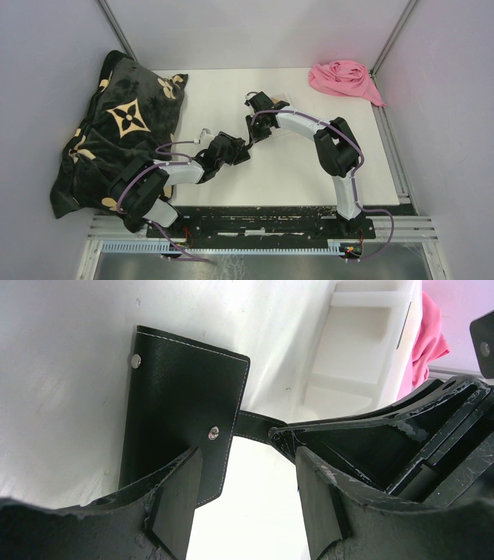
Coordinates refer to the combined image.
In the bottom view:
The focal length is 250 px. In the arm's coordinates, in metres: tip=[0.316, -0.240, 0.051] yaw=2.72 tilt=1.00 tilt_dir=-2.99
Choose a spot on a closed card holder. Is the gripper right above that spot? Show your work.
Closed card holder: pixel (180, 402)
Spot straight below the gripper: (216, 440)
Gap right in the image ≈ -0.023 m
Gap up in the image ≈ 0.032 m
Image right, in the arm's axes = (cos(yaw), sin(yaw)) = (cos(2.72), sin(2.72)) = (-0.912, 0.409)
Image up, in the arm's axes = (-sin(yaw), cos(yaw)) = (-0.409, -0.912)
Move = gap right * image right + gap up * image up = -0.023 * (-0.912, 0.409) + 0.032 * (-0.409, -0.912) = (0.008, -0.039) m
New position = tip + move = (0.316, -0.240) + (0.008, -0.039) = (0.324, -0.279) m
Length of the move = sqrt(0.008^2 + (-0.039)^2) = 0.040 m
Lined up (within 0.02 m)? 0.040 >= 0.02, so no
